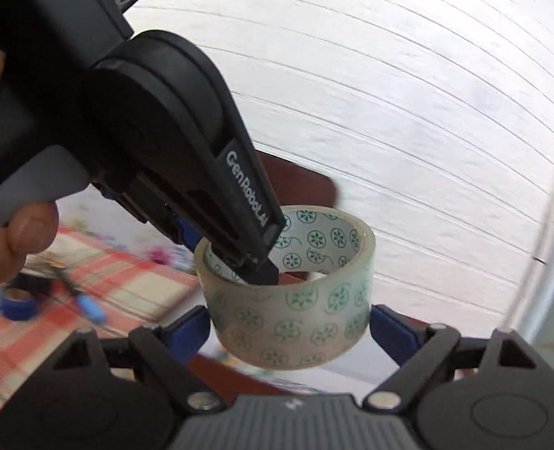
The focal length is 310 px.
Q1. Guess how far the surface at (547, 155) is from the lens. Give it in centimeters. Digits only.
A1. 47.2

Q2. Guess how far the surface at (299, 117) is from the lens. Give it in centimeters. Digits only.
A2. 50.7

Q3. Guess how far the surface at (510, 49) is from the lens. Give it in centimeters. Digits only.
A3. 44.4

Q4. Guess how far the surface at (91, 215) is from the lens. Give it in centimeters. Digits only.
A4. 53.2

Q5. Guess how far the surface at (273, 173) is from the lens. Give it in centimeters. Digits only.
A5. 50.6

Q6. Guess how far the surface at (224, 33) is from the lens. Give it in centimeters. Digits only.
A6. 49.3

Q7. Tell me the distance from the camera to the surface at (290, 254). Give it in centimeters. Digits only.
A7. 15.4

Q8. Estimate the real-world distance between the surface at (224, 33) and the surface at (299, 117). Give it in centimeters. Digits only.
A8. 22.8

